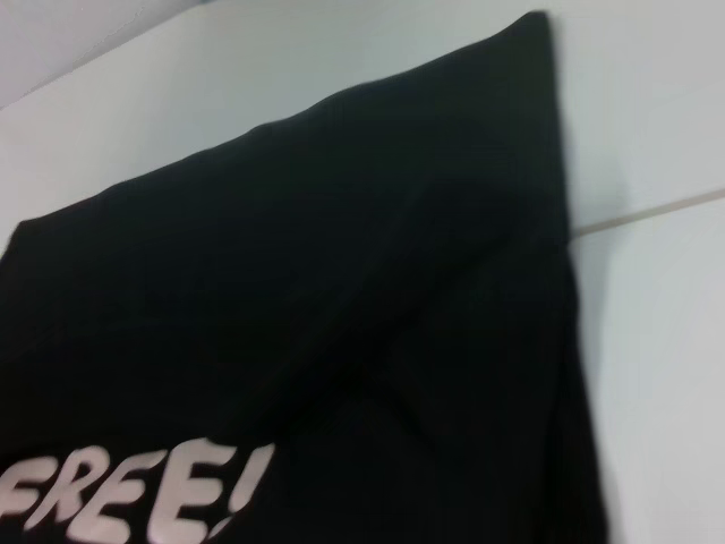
How do the spot at (649, 59) and the spot at (188, 99) compare, which is closer to the camera?
Answer:
the spot at (649, 59)
How do the spot at (216, 370) and the spot at (282, 175) compare, which is closer to the camera?
Answer:
the spot at (216, 370)
How do the spot at (131, 245) and the spot at (442, 230) compare, which is closer to the camera?
Answer:
the spot at (442, 230)
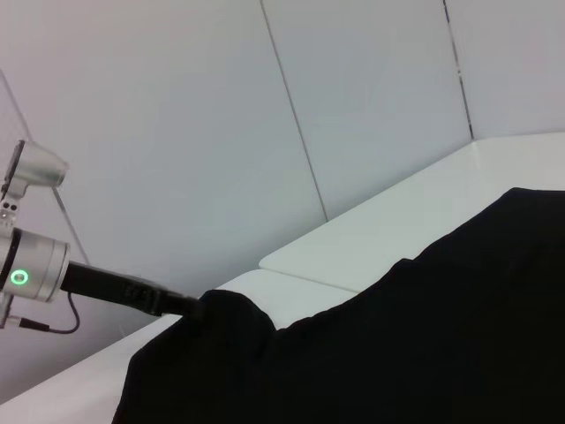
How do the spot at (156, 87) and the spot at (472, 64) compare, which is closer to the camera?
Answer:
the spot at (156, 87)
How do the spot at (403, 64) and the spot at (266, 281) compare, which is closer to the camera?
Answer:
the spot at (266, 281)
How do the spot at (437, 306) and the spot at (263, 246) compare, which is closer to the camera?
Answer:
the spot at (437, 306)
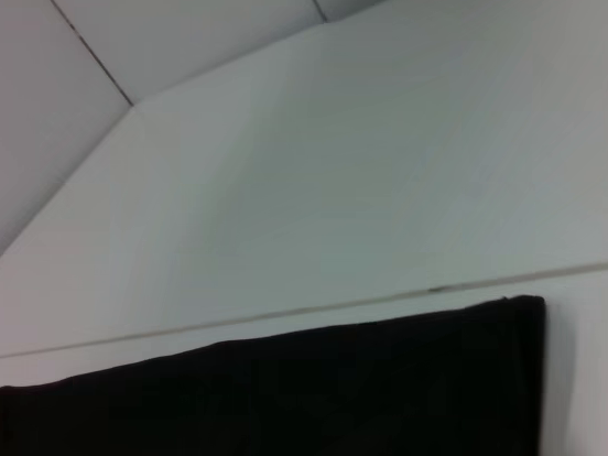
How do the spot at (376, 421) and the spot at (52, 203) compare, which is closer to the camera?
Answer:
the spot at (376, 421)
How do the spot at (223, 56) and the spot at (214, 401) compare, which is closer to the camera?
Answer:
the spot at (214, 401)
How do the spot at (213, 63) and the spot at (4, 423) compare, which is closer to the camera?
Answer:
the spot at (4, 423)
